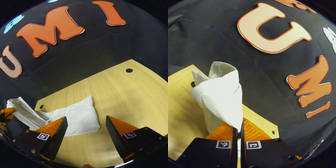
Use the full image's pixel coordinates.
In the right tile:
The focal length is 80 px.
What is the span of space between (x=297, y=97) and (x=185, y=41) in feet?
3.001

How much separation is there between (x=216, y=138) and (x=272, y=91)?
1.594 feet

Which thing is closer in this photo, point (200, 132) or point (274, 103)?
point (200, 132)

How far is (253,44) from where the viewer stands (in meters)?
0.357

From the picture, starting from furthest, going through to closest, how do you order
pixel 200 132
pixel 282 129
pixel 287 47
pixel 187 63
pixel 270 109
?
pixel 282 129, pixel 270 109, pixel 187 63, pixel 287 47, pixel 200 132

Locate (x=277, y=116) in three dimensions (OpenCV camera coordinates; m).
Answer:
(0.257, 0.345, 0.692)

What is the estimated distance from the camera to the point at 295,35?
0.932 feet

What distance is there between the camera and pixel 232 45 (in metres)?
0.376

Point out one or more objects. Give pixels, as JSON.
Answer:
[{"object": "trousers", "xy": [218, 96]}]

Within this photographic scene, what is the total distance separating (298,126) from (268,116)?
0.487m

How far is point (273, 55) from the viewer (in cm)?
38.1

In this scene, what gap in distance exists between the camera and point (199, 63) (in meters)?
0.460

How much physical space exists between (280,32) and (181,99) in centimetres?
62.1

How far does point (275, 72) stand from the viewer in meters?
0.434

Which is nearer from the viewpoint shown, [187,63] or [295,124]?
[187,63]

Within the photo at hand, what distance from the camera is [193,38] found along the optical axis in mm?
339

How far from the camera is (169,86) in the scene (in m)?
0.258

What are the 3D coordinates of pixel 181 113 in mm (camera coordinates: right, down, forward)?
(-319, 157, 241)
